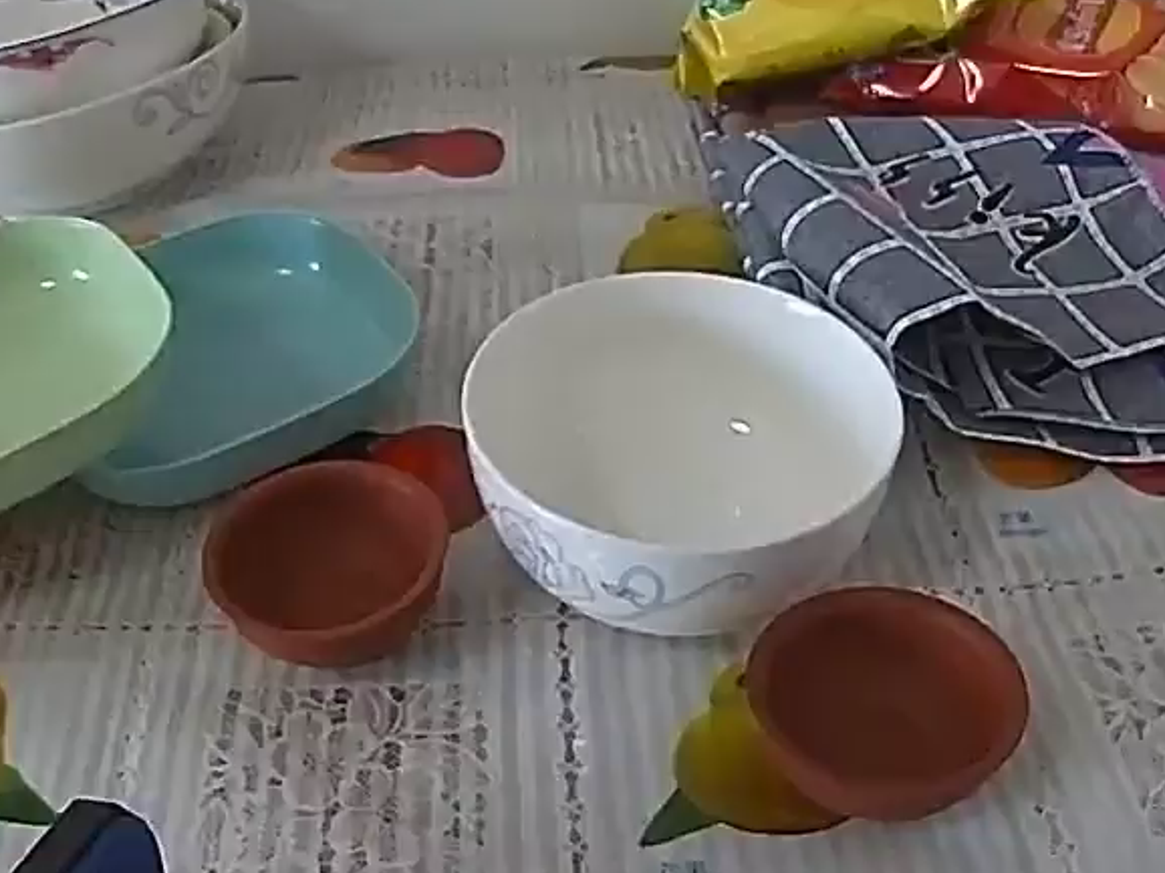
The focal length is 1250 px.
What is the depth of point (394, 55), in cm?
67.4
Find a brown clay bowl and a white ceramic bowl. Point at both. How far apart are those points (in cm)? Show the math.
Brown clay bowl: pixel (327, 555), depth ~ 35.3 cm
White ceramic bowl: pixel (15, 11), depth ~ 56.6 cm
Offset in the image plane ~ 37.4 cm
Depth offset = 56.6 - 35.3 = 21.3 cm
Total distance = sqrt(offset in the image plane**2 + depth offset**2) = sqrt(37.4**2 + 21.3**2) = 43.0 cm
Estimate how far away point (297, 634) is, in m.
0.313
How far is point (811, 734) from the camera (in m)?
0.308
